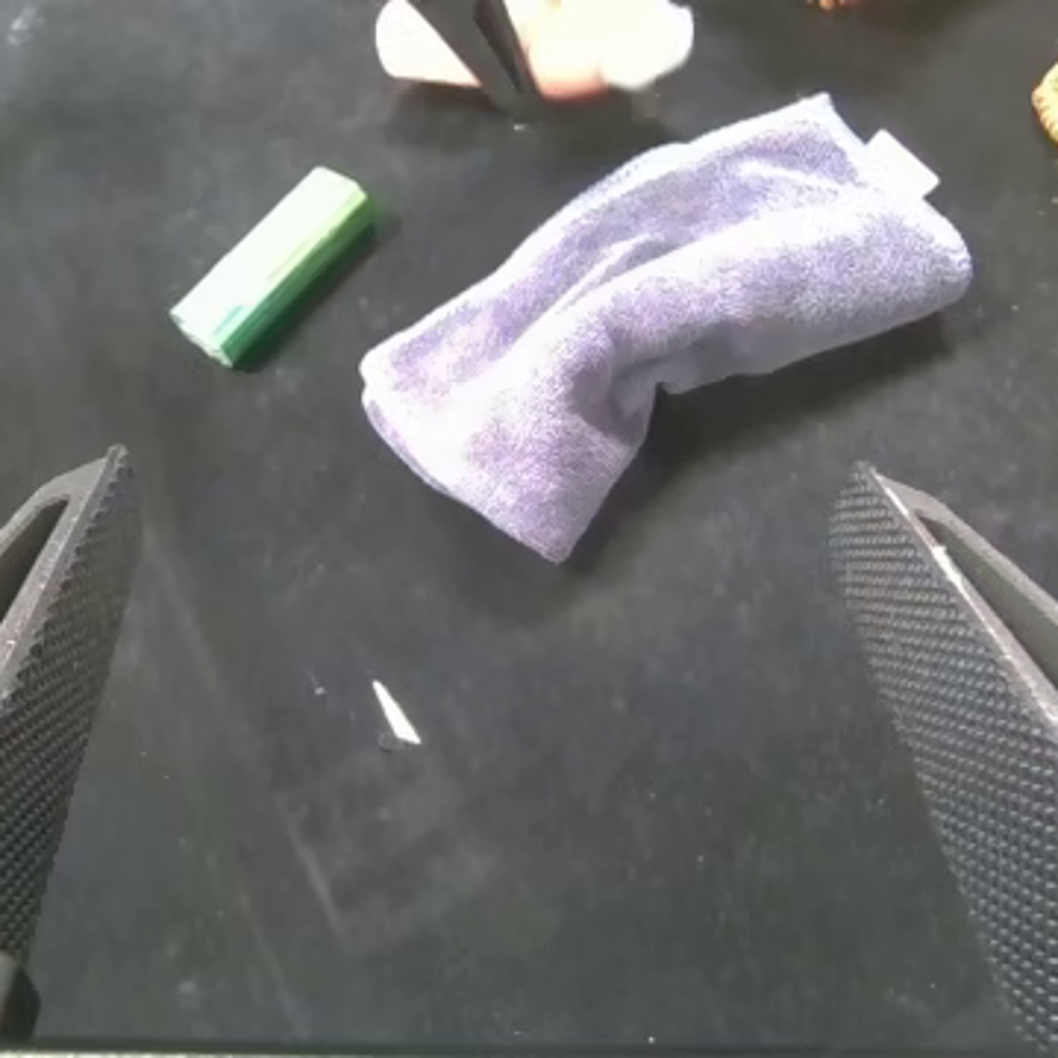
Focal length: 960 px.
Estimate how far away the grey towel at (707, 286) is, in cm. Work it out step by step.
Physical size: about 16.2 cm
Edges: (423, 475), (882, 172)
Size in the image = sqrt((882 - 423)^2 + (475 - 172)^2) = 550 px
Depth = focal length * physical size / size in the image = 960 * 16.2 / 550 = 28.3 cm
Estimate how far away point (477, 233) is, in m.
0.35
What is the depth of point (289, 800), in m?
0.27
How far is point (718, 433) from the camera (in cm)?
28.7
